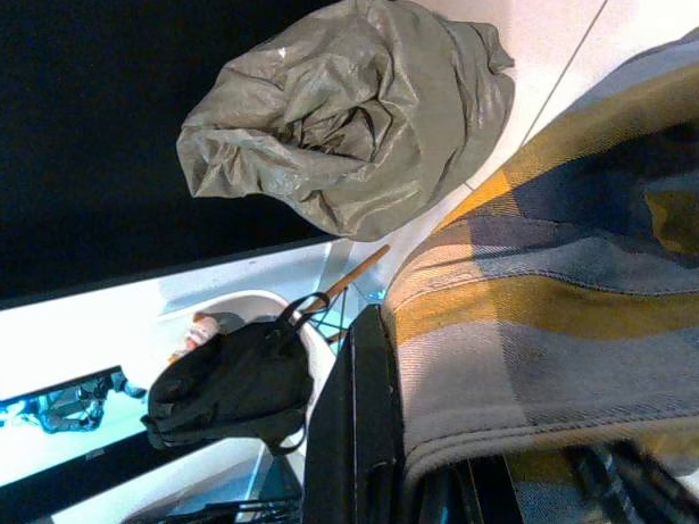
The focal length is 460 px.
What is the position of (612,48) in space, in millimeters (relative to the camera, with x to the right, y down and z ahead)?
(453, -369, 785)

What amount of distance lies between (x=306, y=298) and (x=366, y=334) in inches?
37.63

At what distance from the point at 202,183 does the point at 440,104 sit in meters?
0.497

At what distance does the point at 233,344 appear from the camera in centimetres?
103.8

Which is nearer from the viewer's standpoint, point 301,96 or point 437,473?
point 437,473

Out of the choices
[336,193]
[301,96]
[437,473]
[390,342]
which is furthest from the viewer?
[336,193]

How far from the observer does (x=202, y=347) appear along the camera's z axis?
1029 mm

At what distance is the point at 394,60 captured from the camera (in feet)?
2.541

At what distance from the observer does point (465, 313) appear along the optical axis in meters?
0.093

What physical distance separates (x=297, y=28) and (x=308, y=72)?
139 millimetres

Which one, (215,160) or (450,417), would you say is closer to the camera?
(450,417)

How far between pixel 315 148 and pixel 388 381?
2.658 feet

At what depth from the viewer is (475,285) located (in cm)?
9.8

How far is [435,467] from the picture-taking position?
0.064m

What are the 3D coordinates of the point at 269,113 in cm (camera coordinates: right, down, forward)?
(-14.5, -27.2, 83.0)

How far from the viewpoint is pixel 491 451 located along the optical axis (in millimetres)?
67

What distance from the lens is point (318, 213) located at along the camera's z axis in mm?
1026

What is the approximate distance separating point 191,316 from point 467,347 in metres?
1.045

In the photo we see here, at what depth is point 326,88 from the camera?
766 mm

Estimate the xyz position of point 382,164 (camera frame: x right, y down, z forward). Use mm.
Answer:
(63, -188, 875)

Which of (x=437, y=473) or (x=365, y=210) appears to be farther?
(x=365, y=210)

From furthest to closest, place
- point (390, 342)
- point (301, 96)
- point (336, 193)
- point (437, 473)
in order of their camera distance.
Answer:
point (336, 193), point (301, 96), point (390, 342), point (437, 473)
